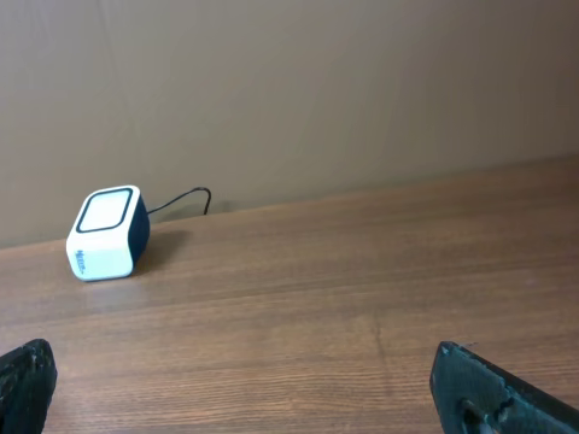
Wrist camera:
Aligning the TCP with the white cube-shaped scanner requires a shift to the left.
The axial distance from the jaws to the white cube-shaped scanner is 36.9cm.
